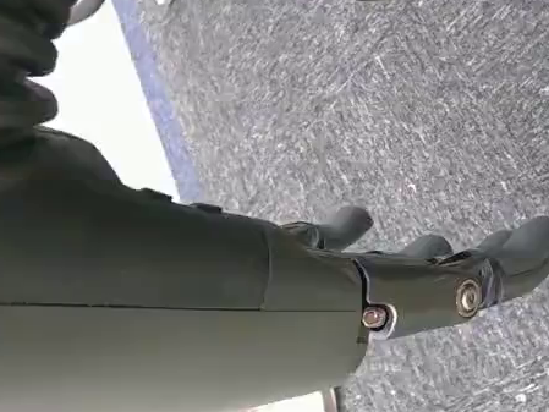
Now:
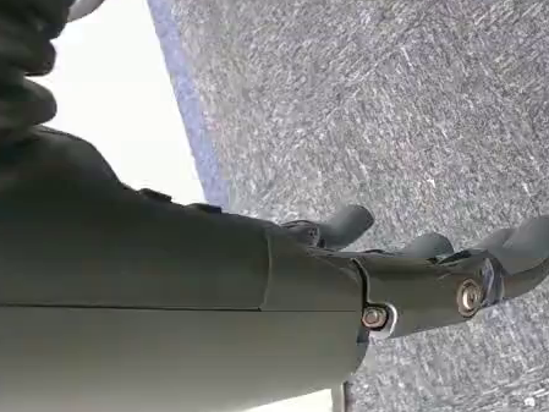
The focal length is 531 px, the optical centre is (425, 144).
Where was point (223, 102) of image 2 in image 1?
[201, 121]
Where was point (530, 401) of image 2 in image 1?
[521, 397]
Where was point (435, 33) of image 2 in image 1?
[408, 41]
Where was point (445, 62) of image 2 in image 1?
[419, 69]
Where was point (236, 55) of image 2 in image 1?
[213, 74]
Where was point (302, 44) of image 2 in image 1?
[278, 60]
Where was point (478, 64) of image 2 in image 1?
[452, 68]
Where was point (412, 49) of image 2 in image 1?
[387, 58]
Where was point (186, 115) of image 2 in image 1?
[165, 137]
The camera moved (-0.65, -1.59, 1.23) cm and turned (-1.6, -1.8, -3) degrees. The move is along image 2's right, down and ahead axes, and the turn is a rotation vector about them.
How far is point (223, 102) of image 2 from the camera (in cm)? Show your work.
Match in image 1: (201, 121)
Lens distortion: small
Without the rotation = (201, 121) rotated by (1.6, 1.8, 3) degrees = (222, 95)
Disparity in y = 95 - 102 = -7 px, too small to triangulate
Estimated depth ≈ 125.9 cm
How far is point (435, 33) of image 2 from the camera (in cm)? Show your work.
Match in image 1: (408, 41)
Lens distortion: small
Without the rotation = (408, 41) rotated by (1.6, 1.8, 3) degrees = (430, 25)
Disparity in y = 25 - 33 = -8 px, too small to triangulate
Estimated depth ≈ 81.3 cm
